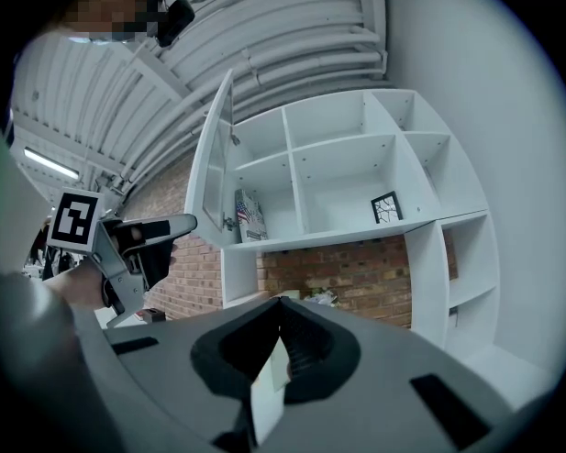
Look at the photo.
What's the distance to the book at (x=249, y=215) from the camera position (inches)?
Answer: 22.2 inches
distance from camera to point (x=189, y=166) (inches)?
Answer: 47.5 inches
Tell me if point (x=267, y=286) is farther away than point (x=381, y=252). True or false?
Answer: True
